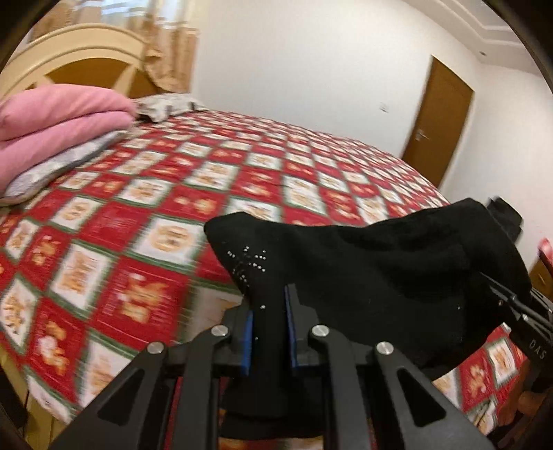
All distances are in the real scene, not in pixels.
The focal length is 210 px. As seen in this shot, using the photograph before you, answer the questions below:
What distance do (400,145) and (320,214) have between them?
8.133 feet

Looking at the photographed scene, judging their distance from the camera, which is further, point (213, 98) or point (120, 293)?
point (213, 98)

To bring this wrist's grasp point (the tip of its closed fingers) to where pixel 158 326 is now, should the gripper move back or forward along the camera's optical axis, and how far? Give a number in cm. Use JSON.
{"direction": "forward", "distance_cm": 3.2}

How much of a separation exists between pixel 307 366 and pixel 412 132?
9.342 ft

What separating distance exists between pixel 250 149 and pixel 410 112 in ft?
7.95

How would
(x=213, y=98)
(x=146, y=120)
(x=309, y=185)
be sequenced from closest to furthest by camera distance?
(x=309, y=185) < (x=146, y=120) < (x=213, y=98)

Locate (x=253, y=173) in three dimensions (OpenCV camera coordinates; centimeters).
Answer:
(-3.7, -13.8, 45.4)

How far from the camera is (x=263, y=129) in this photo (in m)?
0.89

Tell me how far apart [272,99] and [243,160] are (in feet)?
5.87

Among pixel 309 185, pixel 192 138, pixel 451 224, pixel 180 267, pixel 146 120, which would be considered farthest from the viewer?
pixel 146 120

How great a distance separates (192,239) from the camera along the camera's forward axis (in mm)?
256

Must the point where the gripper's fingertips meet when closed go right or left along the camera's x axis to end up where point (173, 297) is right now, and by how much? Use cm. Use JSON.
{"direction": "left", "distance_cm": 9.6}

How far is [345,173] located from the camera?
639mm

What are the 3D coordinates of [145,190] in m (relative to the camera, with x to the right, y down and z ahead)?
(-0.214, -0.078, 0.312)

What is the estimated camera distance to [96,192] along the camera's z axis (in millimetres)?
279

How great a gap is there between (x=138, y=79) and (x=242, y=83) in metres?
1.20

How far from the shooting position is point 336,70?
160.9 centimetres

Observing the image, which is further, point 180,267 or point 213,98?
point 213,98

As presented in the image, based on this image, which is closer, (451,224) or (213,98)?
(451,224)

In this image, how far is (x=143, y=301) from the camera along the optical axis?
0.577ft

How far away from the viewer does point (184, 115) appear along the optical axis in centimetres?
92.4

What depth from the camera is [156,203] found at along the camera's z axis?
0.29m

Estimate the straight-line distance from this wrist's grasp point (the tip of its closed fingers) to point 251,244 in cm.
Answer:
3.2

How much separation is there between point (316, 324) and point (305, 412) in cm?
4.2

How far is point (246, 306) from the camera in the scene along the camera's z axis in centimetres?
9.7

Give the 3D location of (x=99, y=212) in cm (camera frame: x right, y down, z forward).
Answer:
(-26.3, -3.7, 24.6)

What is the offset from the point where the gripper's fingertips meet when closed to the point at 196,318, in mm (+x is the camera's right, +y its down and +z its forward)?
(-69, 42, 48)
